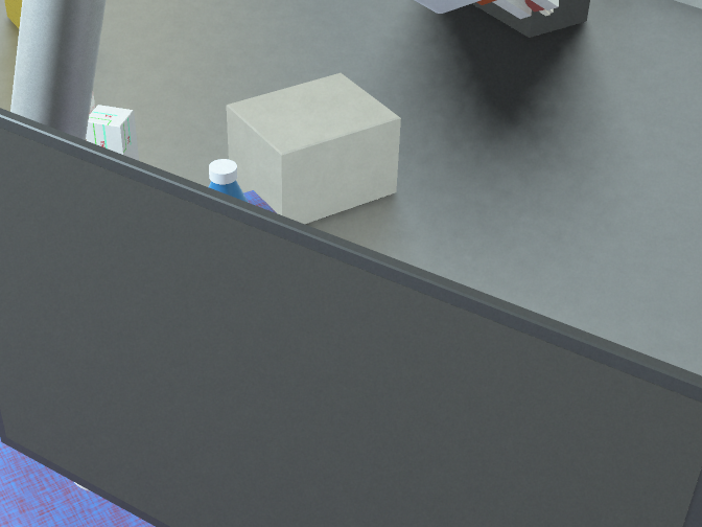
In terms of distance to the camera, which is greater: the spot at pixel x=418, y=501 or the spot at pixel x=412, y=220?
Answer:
The spot at pixel x=412, y=220.
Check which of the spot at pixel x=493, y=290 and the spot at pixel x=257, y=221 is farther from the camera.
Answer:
The spot at pixel x=493, y=290.
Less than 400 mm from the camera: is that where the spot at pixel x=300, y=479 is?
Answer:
No.
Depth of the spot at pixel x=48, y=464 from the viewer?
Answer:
892 mm.
